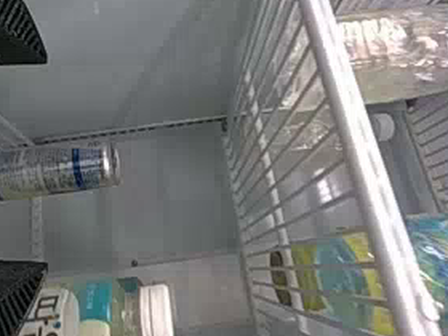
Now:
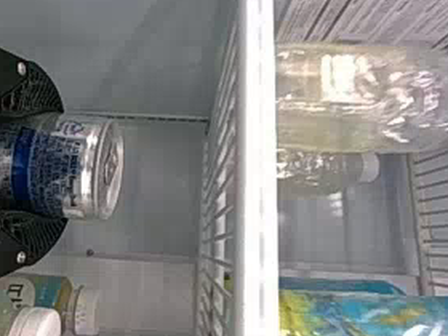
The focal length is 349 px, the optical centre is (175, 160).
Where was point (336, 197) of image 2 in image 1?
hidden
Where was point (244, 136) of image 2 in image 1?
[332, 81]
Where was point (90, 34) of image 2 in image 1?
[125, 48]
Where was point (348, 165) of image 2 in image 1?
hidden
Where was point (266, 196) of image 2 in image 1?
[363, 123]
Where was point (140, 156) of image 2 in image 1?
[164, 163]
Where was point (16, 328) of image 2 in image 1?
[145, 303]
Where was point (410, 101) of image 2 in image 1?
[435, 45]
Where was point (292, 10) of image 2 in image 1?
out of view
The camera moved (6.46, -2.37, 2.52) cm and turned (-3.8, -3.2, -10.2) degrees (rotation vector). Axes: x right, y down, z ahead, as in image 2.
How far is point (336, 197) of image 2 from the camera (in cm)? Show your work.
Same point in image 1: hidden, so can't triangulate
Estimated depth ≈ 48.3 cm
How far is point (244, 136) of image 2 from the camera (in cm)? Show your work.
Same point in image 1: (332, 81)
Lens distortion: small
With the camera's turn undone = (332, 81) rotated by (3.8, 3.2, 10.2) degrees = (373, 86)
Parallax in x = 373 - 244 = 129 px
Pixels from centre = 373 - 175 = 198 px
Depth = (focal length · move right - pixels from centre · move ahead) / parallax = (349 · 6.46 - 198 · 2.52) / 129 = (2254.54 - 498.96) / 129 = 1755.58 / 129 = 13.6 cm
